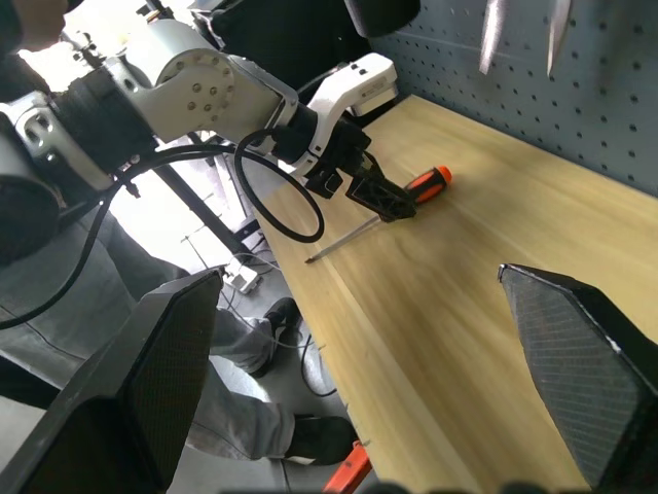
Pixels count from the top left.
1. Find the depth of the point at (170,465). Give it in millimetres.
About 73mm from the camera.
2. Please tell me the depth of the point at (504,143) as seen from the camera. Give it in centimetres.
I'd estimate 44.1cm.
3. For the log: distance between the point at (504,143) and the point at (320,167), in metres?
It's about 0.228m.
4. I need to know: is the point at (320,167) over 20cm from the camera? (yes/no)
Yes
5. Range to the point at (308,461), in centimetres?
Close to 95.7cm.
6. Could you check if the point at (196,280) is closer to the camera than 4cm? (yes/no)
No
